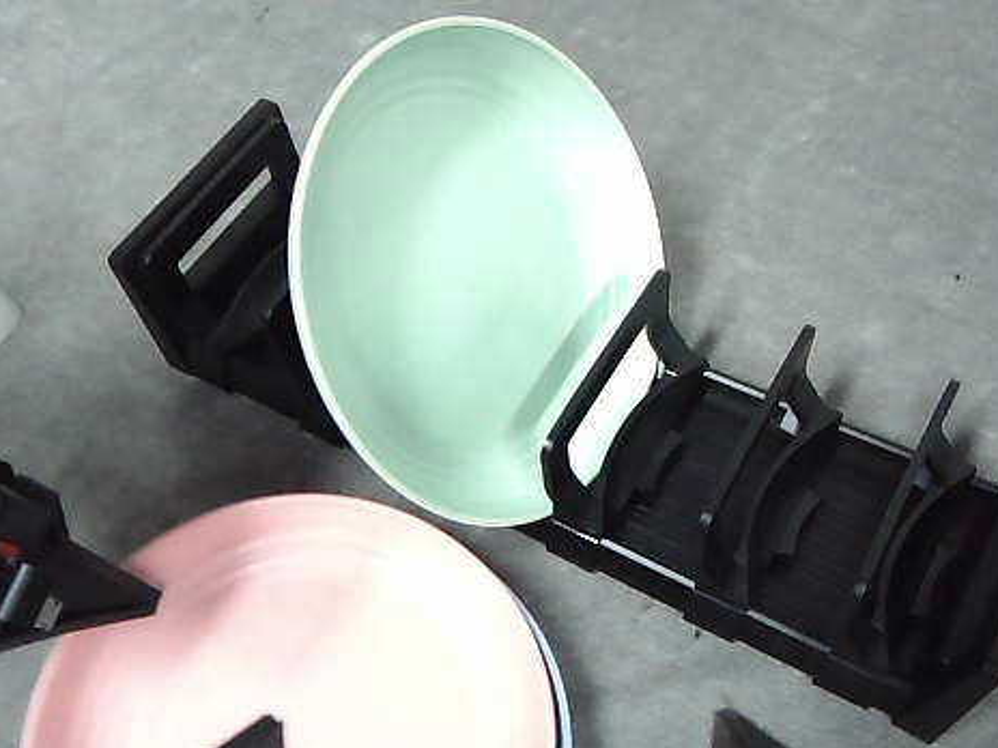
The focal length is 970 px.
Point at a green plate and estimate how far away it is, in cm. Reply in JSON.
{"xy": [478, 237], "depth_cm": 41.5}
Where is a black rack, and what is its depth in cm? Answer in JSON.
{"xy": [842, 549], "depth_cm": 42.3}
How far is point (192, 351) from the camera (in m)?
0.482
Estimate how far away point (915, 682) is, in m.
0.378
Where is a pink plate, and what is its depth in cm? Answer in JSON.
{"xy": [330, 613], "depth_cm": 42.6}
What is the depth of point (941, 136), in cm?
54.0
